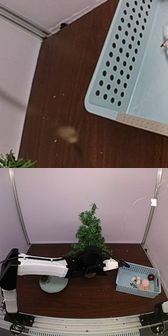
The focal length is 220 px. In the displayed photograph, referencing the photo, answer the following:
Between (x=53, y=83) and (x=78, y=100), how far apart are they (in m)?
0.12

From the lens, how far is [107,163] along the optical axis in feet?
1.12

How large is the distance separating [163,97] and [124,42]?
4.09 inches

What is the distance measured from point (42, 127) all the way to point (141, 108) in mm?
277

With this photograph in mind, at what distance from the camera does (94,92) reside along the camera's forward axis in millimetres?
304

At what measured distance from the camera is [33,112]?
0.58m

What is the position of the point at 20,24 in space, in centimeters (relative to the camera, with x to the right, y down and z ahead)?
(-20.8, -19.5, 68.8)

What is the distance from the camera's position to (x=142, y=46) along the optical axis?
358mm

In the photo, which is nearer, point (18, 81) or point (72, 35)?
point (72, 35)

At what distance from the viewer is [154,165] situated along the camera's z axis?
28.0 centimetres

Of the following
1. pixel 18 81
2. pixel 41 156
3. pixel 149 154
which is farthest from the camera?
pixel 18 81

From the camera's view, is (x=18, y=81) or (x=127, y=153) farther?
(x=18, y=81)

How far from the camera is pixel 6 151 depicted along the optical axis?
574 millimetres

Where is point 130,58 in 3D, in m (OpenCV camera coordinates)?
(0.073, -0.040, 0.343)

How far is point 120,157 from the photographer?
1.070 ft

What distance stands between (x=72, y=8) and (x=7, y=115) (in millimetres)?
369

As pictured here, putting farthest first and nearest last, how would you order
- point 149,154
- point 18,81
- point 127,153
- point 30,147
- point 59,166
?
point 18,81 → point 30,147 → point 59,166 → point 127,153 → point 149,154

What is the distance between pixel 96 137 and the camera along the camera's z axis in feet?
1.25

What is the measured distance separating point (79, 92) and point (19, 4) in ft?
1.23

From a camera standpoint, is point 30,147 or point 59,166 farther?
point 30,147

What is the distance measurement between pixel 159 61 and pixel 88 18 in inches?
10.68

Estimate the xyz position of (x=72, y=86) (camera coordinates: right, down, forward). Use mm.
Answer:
(-25, 5, 489)

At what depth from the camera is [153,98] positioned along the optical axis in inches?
12.54
